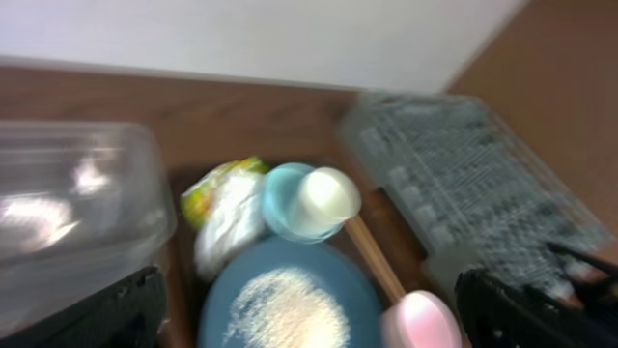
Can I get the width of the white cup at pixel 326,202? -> About 7.0 cm
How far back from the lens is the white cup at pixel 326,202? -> About 41.3 cm
